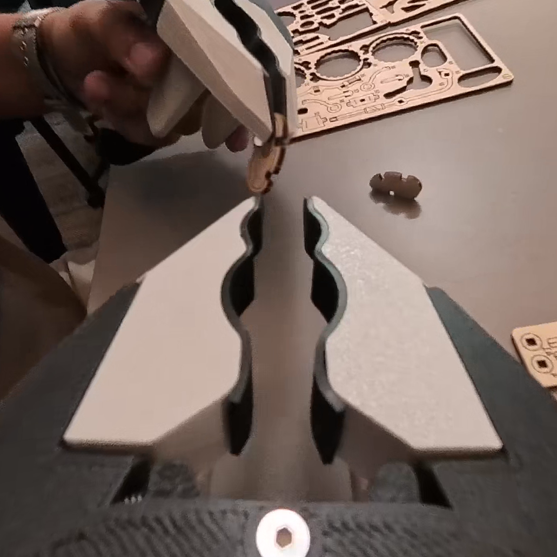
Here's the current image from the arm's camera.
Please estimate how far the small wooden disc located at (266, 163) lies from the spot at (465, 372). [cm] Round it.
The distance is about 10cm.
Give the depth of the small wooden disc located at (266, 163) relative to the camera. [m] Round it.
0.15m.
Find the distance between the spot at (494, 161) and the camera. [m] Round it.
Estimated at 0.23m.
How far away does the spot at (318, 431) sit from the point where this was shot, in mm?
Roughly 159mm from the viewpoint.
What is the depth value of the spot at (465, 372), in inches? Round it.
3in.
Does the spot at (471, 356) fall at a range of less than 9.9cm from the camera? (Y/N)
Y
